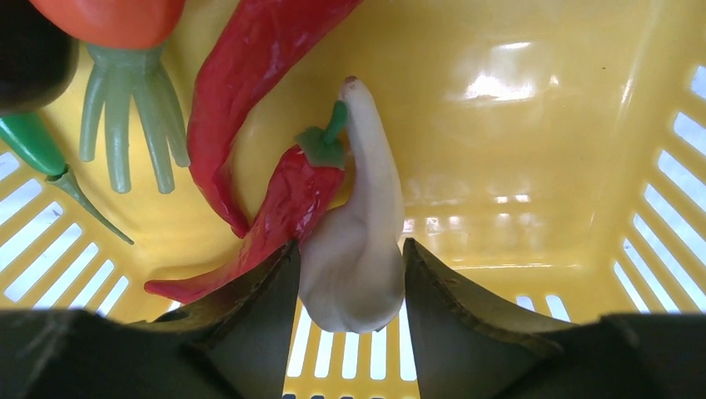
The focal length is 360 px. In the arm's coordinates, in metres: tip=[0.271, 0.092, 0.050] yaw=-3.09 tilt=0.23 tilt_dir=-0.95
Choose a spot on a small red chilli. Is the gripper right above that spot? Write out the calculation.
Small red chilli: pixel (293, 195)
Where the gripper would land: (347, 244)
Error right in the picture: about -0.020 m
Error up in the picture: about 0.027 m
Picture right, in the arm's axes = (cos(yaw), sin(yaw)) = (cos(-3.09), sin(-3.09)) = (-0.999, -0.052)
Picture up, in the arm's axes = (-sin(yaw), cos(yaw)) = (0.052, -0.999)
Move = error right * picture right + error up * picture up = -0.020 * (-0.999, -0.052) + 0.027 * (0.052, -0.999) = (0.021, -0.026) m
New position = tip + move = (0.271, 0.092) + (0.021, -0.026) = (0.292, 0.066) m
Distance to move = sqrt(0.021^2 + (-0.026)^2) = 0.033 m
Lined up (within 0.02 m)? 0.033 >= 0.02, so no
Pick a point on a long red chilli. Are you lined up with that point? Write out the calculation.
Long red chilli: pixel (237, 91)
Where the gripper would land: (347, 244)
Error right in the picture: about -0.035 m
Error up in the picture: about 0.064 m
Picture right, in the arm's axes = (cos(yaw), sin(yaw)) = (cos(-3.09), sin(-3.09)) = (-0.999, -0.052)
Picture up, in the arm's axes = (-sin(yaw), cos(yaw)) = (0.052, -0.999)
Move = error right * picture right + error up * picture up = -0.035 * (-0.999, -0.052) + 0.064 * (0.052, -0.999) = (0.038, -0.062) m
New position = tip + move = (0.271, 0.092) + (0.038, -0.062) = (0.309, 0.030) m
Distance to move = sqrt(0.038^2 + (-0.062)^2) = 0.073 m
Lined up (within 0.02 m)? 0.073 >= 0.02, so no
